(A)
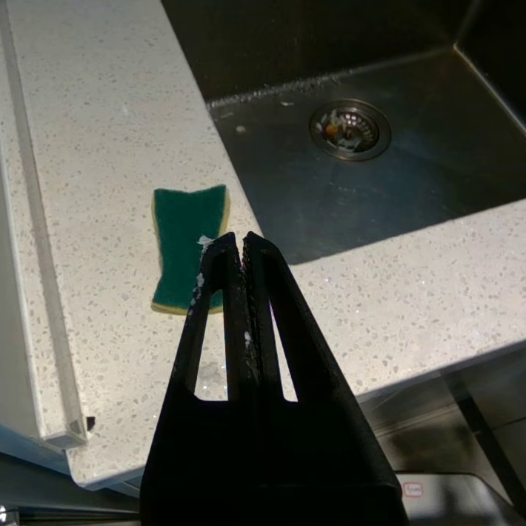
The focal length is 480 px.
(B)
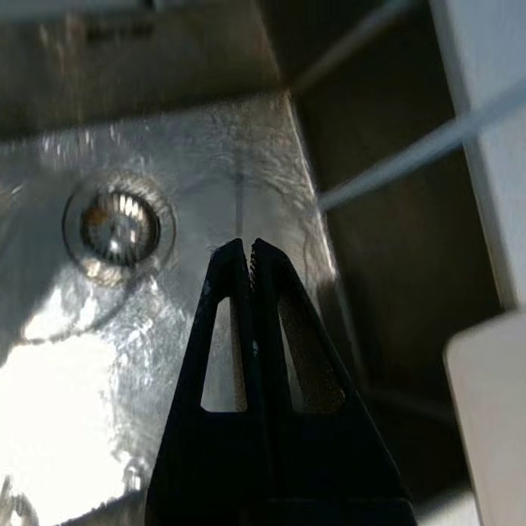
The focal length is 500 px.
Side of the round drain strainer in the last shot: left.
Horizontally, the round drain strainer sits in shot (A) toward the right.
